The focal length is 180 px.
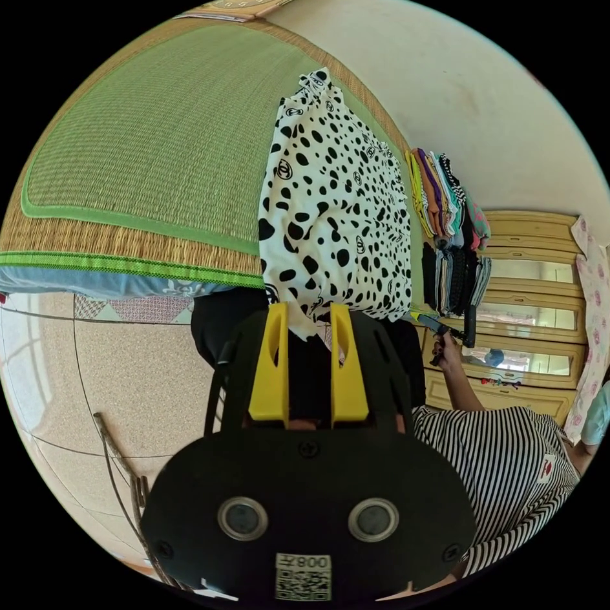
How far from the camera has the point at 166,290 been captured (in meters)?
0.180

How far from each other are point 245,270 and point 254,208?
8.0cm

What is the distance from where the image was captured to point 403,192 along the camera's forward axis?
1.742 ft

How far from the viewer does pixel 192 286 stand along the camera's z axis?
0.193 metres

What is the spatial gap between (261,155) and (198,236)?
0.153 m

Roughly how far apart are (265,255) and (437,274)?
1.168 metres

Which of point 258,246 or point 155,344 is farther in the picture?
point 155,344

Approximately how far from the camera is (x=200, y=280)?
0.171 m

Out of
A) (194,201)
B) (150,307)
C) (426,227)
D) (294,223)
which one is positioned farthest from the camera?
(426,227)

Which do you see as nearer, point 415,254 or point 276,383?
point 276,383

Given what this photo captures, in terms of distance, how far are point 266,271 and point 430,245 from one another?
104.8cm

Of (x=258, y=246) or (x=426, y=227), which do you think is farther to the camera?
(x=426, y=227)

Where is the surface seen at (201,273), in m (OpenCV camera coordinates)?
(-0.106, -0.033, 0.171)

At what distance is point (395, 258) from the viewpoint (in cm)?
47.0

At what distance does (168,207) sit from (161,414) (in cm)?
80.1

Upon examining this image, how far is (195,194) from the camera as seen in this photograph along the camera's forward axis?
15.8 centimetres

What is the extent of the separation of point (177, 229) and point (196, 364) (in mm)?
661

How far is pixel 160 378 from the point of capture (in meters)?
0.538

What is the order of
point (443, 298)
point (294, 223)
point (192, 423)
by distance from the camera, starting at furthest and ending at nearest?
point (443, 298), point (192, 423), point (294, 223)

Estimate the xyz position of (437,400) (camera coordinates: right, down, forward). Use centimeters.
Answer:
(113.2, 80.2, 117.7)

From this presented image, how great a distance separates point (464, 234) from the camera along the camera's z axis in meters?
0.850

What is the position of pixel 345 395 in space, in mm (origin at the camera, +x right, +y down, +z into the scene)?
(16, 36, 67)

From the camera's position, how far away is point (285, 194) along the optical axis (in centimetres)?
22.8
